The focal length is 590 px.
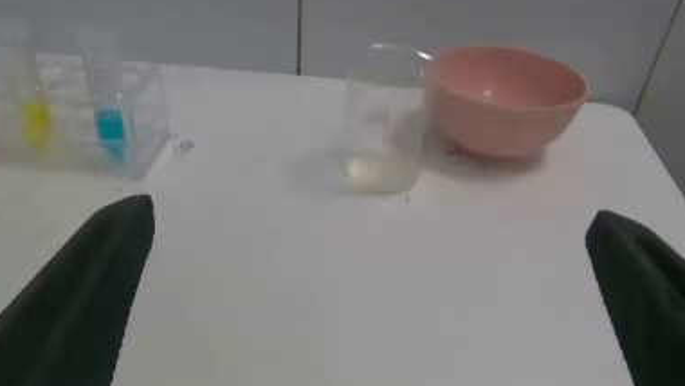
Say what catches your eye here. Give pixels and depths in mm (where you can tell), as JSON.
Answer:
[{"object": "rack", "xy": [17, 103], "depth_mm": 493}, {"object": "beaker", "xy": [381, 119]}]

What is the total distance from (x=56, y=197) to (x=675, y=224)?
0.528 metres

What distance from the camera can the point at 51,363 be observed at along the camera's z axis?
0.253 ft

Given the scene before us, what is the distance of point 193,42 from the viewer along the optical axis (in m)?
0.707

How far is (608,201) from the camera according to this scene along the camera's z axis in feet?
1.746

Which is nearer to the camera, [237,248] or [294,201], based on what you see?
[237,248]

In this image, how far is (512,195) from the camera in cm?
53.2

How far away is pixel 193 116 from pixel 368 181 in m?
0.215

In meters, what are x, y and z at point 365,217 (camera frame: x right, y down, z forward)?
(0.019, 0.021, 0.491)

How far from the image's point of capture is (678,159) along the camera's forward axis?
747mm

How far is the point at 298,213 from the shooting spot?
0.491 metres

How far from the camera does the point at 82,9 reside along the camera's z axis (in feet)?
2.283

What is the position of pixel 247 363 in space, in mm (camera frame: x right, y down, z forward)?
(-59, 107, 358)

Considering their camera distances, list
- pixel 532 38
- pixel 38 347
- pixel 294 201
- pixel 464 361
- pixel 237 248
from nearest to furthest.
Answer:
pixel 38 347 → pixel 464 361 → pixel 237 248 → pixel 294 201 → pixel 532 38

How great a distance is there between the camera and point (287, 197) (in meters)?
0.510

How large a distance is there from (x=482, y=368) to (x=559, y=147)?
313 millimetres

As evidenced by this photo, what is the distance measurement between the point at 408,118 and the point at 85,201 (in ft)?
0.914

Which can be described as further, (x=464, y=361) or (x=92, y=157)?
(x=92, y=157)
